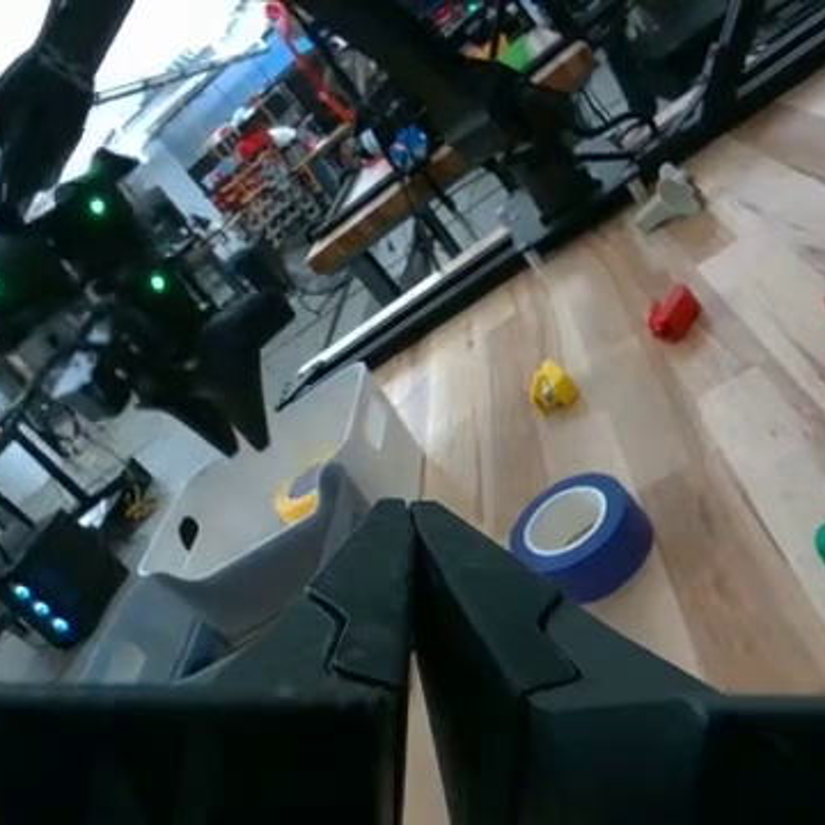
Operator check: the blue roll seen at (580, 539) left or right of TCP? right
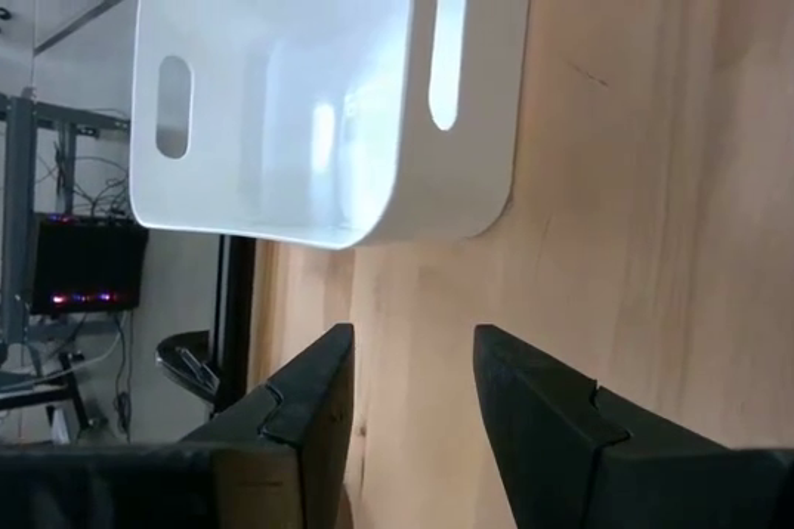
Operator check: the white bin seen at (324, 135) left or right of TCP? left
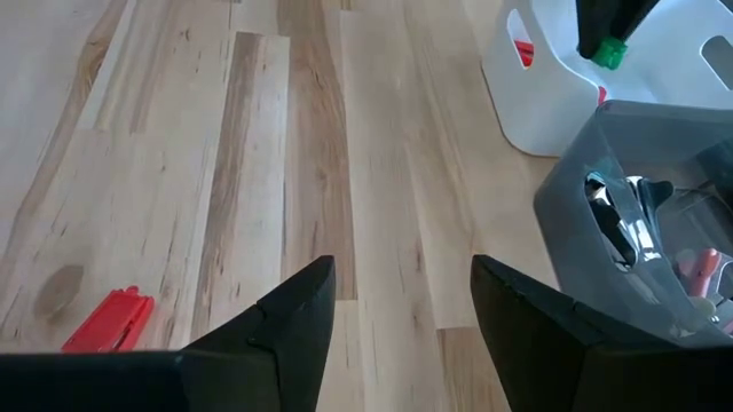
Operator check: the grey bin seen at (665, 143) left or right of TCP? right
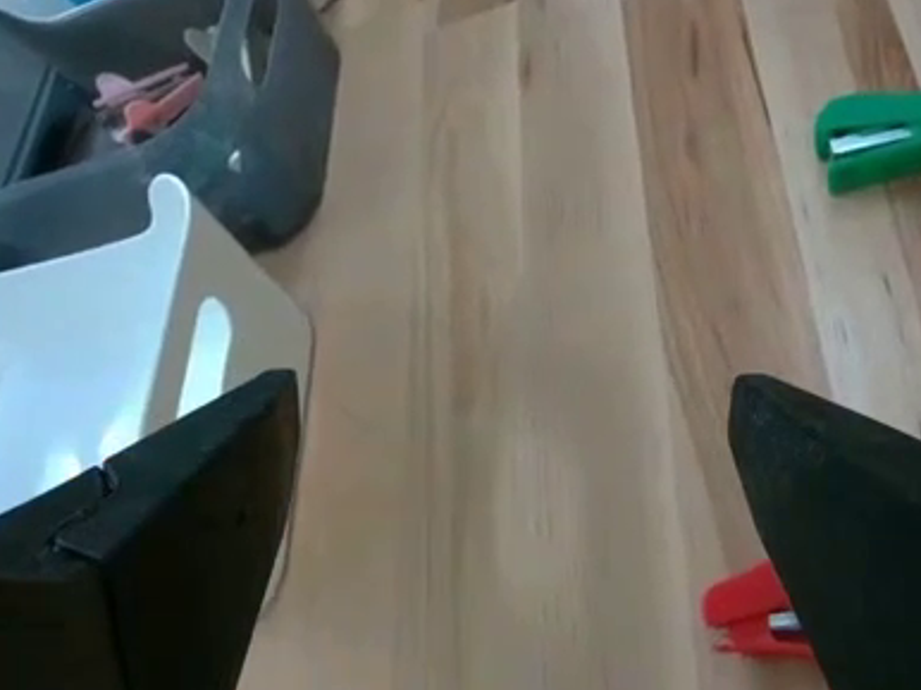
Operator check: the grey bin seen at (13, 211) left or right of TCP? left
